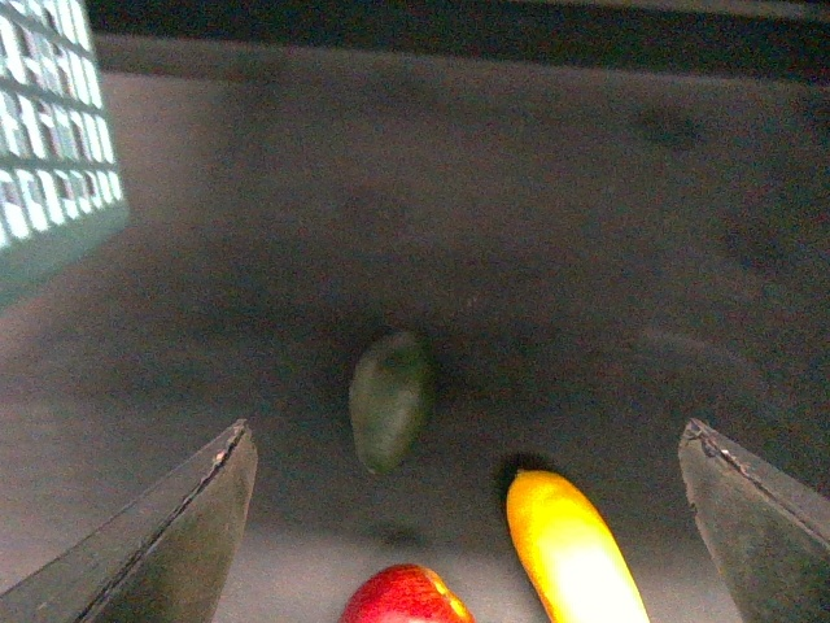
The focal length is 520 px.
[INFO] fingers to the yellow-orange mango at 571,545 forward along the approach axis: 0.10 m.
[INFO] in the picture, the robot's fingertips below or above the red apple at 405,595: Above.
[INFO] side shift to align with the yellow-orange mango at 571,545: 0.07 m right.
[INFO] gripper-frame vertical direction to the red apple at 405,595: Down.
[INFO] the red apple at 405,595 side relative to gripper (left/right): Left.
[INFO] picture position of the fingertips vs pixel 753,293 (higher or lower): Lower.
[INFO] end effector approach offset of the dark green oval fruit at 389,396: 0.18 m.
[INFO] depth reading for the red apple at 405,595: 0.27 m.
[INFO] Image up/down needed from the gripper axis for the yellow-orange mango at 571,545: Down.
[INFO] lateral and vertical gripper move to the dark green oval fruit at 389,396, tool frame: 0.03 m left, then 0.14 m down.
